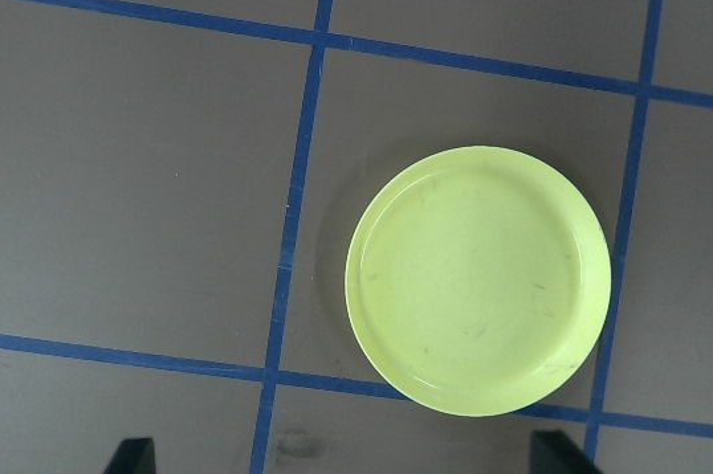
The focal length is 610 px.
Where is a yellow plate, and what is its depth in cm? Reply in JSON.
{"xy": [479, 266], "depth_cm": 43.1}
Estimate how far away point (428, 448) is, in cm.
43.6
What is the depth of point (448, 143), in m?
0.429
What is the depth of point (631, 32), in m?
0.433
